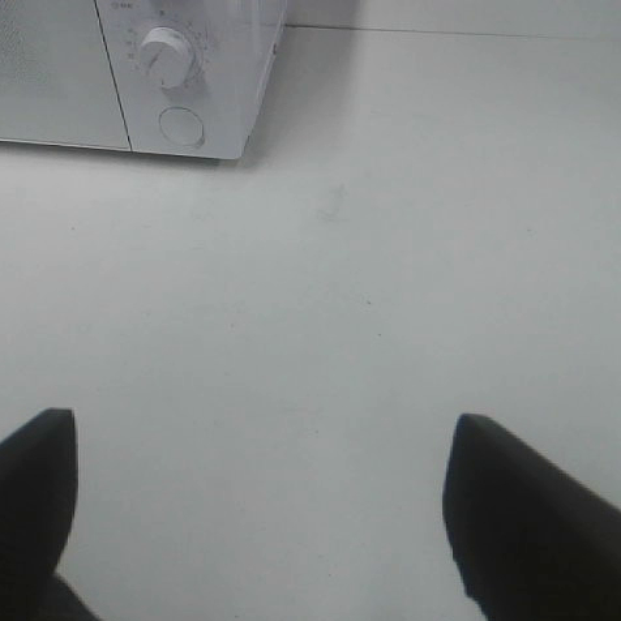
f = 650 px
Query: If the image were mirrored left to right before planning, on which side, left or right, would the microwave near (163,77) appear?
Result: Right
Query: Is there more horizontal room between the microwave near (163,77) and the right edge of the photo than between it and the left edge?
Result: Yes
